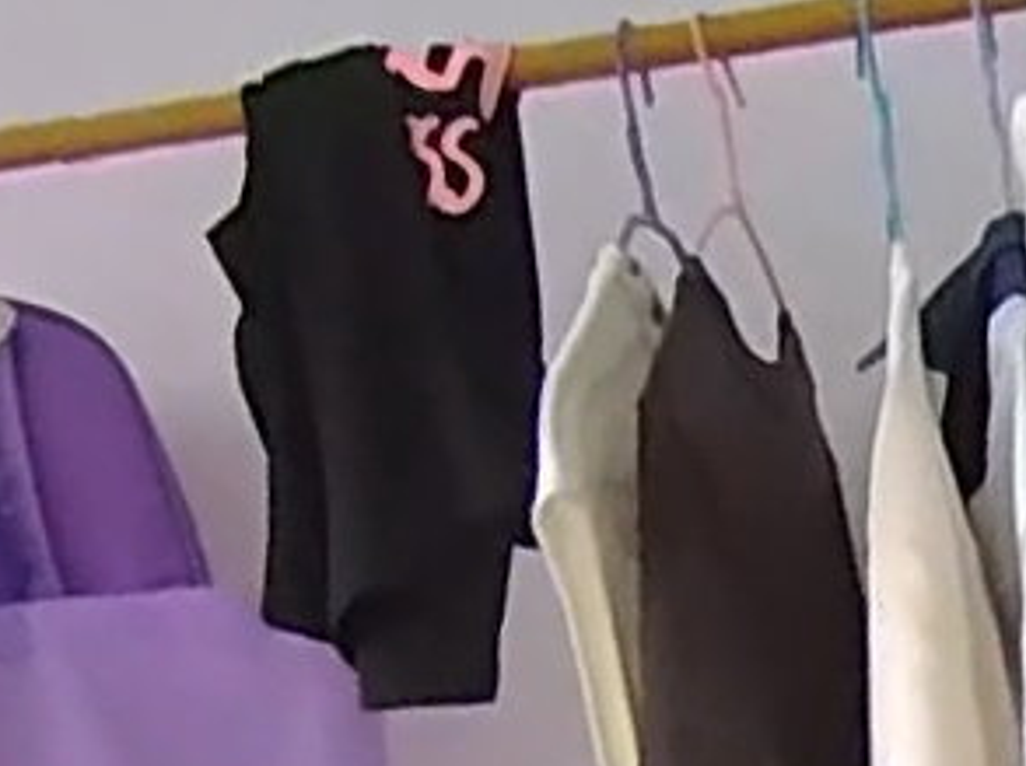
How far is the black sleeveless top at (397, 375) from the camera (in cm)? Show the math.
Edge pixels: (350, 46), (422, 705)
Real span ~ 29.5 cm
Apparent span = sqrt((422 - 350)**2 + (705 - 46)**2) = 663 px
Focal length ~ 2000 px
Depth = focal length * real span / apparent span = 2000 * 29.5 / 663 = 89.0 cm
